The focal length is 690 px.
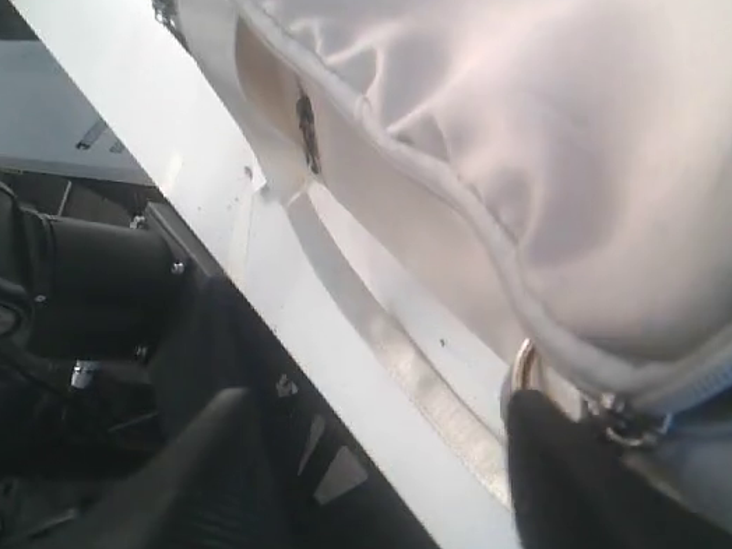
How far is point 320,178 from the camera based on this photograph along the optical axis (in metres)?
0.354

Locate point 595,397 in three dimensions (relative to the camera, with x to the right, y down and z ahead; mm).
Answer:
(40, 22, 121)

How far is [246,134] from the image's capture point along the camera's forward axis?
0.349m

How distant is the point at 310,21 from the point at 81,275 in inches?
11.38

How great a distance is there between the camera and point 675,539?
0.073 metres

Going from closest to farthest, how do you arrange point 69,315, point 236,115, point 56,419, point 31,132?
1. point 236,115
2. point 69,315
3. point 56,419
4. point 31,132

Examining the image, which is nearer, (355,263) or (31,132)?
(355,263)

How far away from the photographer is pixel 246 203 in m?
0.458

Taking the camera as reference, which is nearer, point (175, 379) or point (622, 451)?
point (622, 451)

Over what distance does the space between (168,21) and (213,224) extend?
19.1 centimetres

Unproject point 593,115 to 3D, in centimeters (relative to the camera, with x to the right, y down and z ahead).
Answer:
(5.0, -3.5, 15.1)

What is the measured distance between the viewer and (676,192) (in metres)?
0.122

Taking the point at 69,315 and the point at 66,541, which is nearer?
the point at 66,541

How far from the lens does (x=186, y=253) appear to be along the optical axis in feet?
1.606

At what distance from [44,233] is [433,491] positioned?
0.943 ft

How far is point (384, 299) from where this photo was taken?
0.371 meters

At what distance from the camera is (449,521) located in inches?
13.08

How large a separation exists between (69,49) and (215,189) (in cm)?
35.4

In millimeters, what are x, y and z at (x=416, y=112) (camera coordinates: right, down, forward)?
(14, -46, 192)

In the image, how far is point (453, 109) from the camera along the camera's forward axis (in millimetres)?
181

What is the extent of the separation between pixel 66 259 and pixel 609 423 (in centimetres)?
40.4

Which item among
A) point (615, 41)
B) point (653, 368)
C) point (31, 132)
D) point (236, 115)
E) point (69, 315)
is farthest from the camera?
point (31, 132)

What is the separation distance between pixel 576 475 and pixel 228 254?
403mm
